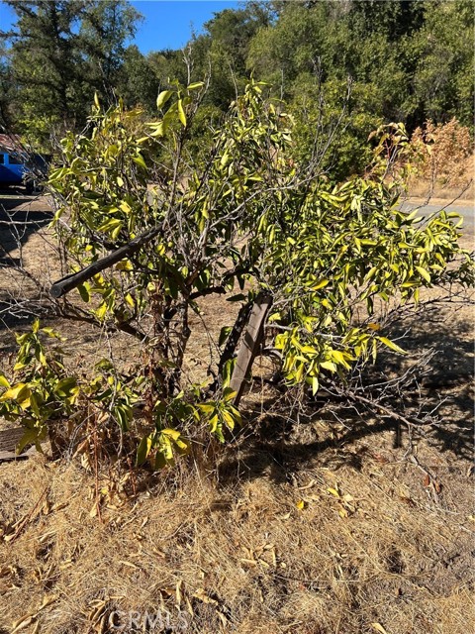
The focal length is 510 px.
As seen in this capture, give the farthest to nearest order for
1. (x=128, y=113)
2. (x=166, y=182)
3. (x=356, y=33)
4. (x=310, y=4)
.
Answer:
(x=310, y=4)
(x=356, y=33)
(x=166, y=182)
(x=128, y=113)

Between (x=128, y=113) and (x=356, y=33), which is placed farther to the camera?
(x=356, y=33)

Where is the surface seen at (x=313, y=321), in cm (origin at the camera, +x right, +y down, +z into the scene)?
(31, 2, 207)

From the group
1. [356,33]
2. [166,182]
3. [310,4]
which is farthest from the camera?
[310,4]

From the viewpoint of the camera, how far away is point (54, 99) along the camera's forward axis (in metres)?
21.6

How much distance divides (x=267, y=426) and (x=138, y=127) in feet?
6.07

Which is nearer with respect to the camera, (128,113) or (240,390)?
(128,113)

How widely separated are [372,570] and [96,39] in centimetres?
2531

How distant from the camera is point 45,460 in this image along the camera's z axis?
274 cm

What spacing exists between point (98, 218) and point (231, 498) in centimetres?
151

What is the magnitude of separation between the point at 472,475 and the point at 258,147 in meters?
2.27

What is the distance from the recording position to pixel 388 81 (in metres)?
22.9

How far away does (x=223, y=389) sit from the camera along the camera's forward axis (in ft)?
7.59

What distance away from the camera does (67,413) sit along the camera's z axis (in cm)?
221

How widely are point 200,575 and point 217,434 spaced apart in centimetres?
60

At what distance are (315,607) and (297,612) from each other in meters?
0.08

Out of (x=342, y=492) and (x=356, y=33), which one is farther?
(x=356, y=33)

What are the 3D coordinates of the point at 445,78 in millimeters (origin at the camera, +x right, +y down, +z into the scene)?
(9510, -10865, 23234)

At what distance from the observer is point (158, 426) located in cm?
215

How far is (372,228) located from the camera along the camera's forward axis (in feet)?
7.30

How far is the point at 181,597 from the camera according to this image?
6.88 feet

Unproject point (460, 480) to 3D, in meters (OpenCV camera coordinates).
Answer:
(1.30, 0.95, 2.97)

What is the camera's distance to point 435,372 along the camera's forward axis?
13.2 feet
